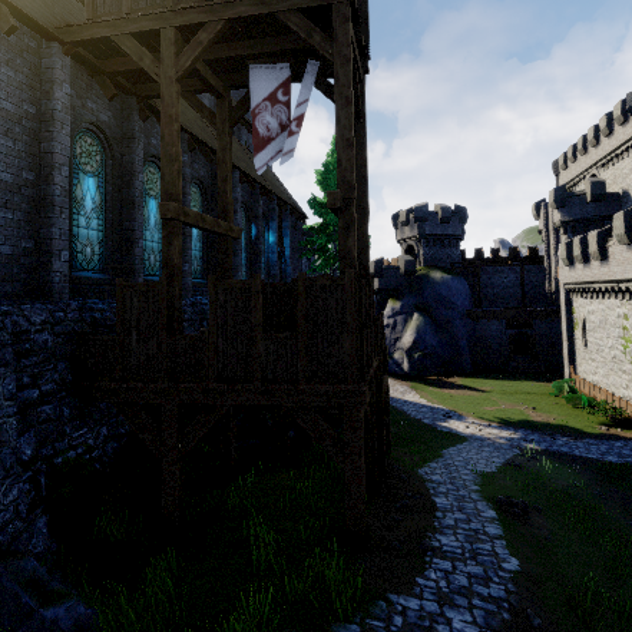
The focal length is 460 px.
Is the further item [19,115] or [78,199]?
[78,199]

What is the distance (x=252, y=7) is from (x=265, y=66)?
7.26ft

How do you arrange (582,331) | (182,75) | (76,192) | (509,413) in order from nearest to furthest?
(182,75) < (76,192) < (509,413) < (582,331)

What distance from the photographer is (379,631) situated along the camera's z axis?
7009 mm

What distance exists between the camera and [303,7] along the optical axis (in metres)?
8.76

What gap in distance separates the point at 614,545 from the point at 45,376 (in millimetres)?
15302

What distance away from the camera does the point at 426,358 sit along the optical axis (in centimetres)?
4389

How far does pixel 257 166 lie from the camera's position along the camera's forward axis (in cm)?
1216

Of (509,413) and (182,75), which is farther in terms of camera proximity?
(509,413)

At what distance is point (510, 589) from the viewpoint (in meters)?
8.39

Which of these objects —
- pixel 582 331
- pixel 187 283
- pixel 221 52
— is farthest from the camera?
pixel 582 331

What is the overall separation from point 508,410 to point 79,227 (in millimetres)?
28323

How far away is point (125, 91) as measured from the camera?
12452 millimetres

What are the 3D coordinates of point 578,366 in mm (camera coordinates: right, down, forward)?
(20702, 3726, 36535)

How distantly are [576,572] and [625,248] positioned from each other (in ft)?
71.0

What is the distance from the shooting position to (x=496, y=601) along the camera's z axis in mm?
8036

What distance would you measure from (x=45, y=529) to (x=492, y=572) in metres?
8.06

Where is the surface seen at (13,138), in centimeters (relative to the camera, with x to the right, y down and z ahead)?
(-638, -379, 940)

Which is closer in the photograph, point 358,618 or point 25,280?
point 358,618

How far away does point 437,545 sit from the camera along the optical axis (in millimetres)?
9838

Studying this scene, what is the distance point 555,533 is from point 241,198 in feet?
59.2

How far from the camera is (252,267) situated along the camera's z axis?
23846mm

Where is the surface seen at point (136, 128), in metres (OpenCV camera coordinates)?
(-5.23, -5.52, 12.91)
